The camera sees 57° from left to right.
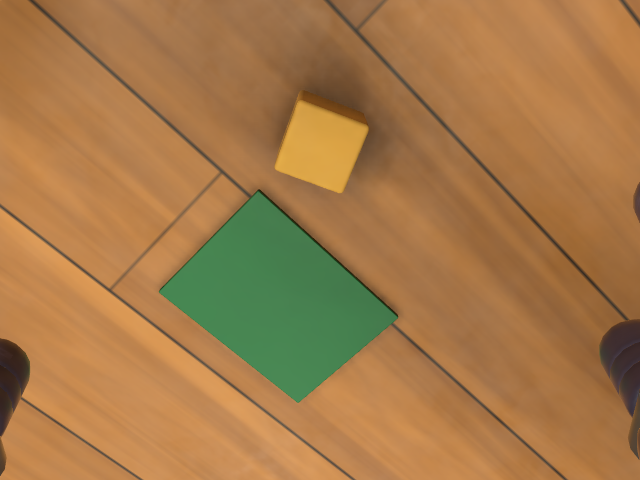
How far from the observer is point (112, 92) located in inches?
16.63

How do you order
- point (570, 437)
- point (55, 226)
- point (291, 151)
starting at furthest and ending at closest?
1. point (570, 437)
2. point (55, 226)
3. point (291, 151)

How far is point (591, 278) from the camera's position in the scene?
18.87 inches

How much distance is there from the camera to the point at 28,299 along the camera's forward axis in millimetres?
485

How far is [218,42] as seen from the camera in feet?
1.345

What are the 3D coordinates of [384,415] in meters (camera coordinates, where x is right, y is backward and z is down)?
(0.058, -0.530, 0.157)

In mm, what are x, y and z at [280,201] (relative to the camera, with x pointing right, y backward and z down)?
(-30, -454, -30)

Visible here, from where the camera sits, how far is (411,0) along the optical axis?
400 millimetres

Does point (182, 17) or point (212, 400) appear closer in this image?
point (182, 17)

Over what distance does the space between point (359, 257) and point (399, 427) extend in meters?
0.173

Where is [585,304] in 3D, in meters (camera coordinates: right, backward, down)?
(0.219, -0.488, 0.053)

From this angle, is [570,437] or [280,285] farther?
[570,437]

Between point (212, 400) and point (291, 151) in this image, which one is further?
point (212, 400)

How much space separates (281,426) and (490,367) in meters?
0.193

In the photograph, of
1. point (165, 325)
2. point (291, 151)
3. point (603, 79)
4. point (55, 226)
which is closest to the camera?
point (291, 151)

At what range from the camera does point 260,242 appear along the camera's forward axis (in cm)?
46.0

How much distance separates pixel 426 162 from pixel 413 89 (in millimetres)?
55

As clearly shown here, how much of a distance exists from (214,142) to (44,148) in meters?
0.126

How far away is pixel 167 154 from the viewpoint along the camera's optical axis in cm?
44.0

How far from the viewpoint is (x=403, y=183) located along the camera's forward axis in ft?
1.472

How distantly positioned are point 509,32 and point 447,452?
1.203ft

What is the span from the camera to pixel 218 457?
1.796 ft

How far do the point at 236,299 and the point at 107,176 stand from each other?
13.7 cm
